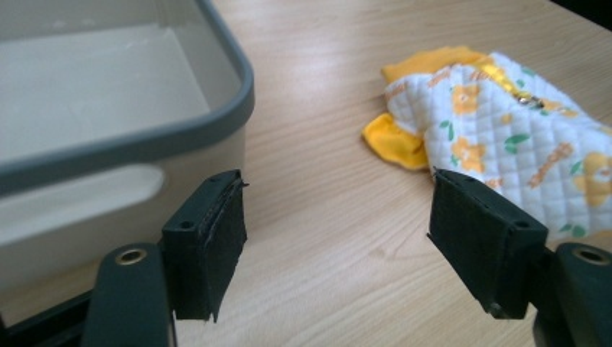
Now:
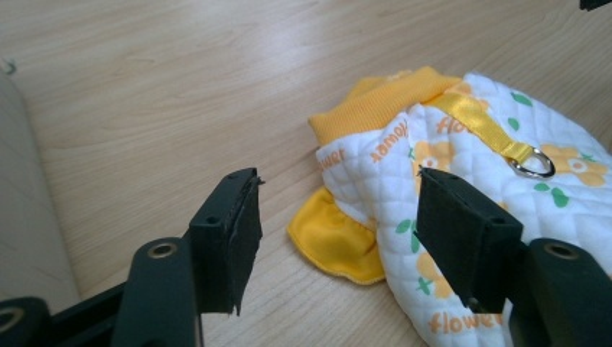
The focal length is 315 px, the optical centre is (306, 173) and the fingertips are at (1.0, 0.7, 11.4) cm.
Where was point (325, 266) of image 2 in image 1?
[385, 156]
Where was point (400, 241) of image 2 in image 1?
[441, 132]
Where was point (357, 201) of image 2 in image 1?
[411, 119]
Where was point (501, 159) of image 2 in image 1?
[510, 96]
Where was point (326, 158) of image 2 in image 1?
[394, 88]
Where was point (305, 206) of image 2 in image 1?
[374, 120]
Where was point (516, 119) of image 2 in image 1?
[522, 81]
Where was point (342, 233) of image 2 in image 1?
[400, 137]
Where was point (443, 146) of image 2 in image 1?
[473, 88]
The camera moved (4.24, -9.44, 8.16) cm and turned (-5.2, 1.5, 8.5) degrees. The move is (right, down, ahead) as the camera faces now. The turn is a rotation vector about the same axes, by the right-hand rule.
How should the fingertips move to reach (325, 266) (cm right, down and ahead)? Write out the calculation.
Match in image 1: (385, 156)
Lens distortion: small
Corrected for the turn = (385, 156) rotated by (5.2, -1.5, -8.5) degrees = (372, 116)
Disparity in y = 116 - 266 = -150 px
Pixels from centre = 116 - 173 = -57 px
Depth = (focal length × move down - pixels from centre × move ahead) / disparity = (315 × (-9.44) - (-57) × 8.16) / (-150) = (-2973.6 - (-465.12)) / (-150) = -2508.48 / (-150) = 16.7 cm
Right of the camera = (x - centre x) × depth / focal length = (325 - 306) × 16.7 / 315 = 1.0 cm
Down from the camera = (y - centre y) × depth / focal length = (266 - 173) × 16.7 / 315 = 4.9 cm
Offset = (right, down, depth) - fingertips = (1.0, 4.9, 16.7) - (1.0, 0.7, 11.4) = (0.0, 4.2, 5.3) cm
Between the fingers? no
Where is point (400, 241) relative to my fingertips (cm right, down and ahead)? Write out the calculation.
Match in image 1: (441, 132)
Lens distortion: small
Corrected for the turn = (441, 132) rotated by (5.2, -1.5, -8.5) degrees = (424, 84)
Disparity in y = 84 - 241 = -157 px
Pixels from centre = 84 - 173 = -89 px
Depth = (focal length × move down - pixels from centre × move ahead) / disparity = (315 × (-9.44) - (-89) × 8.16) / (-157) = (-2973.6 - (-726.24)) / (-157) = -2247.36 / (-157) = 14.3 cm
Right of the camera = (x - centre x) × depth / focal length = (400 - 306) × 14.3 / 315 = 4.3 cm
Down from the camera = (y - centre y) × depth / focal length = (241 - 173) × 14.3 / 315 = 3.1 cm
Offset = (right, down, depth) - fingertips = (4.3, 3.1, 14.3) - (1.0, 0.7, 11.4) = (3.3, 2.4, 2.9) cm
Between the fingers? no
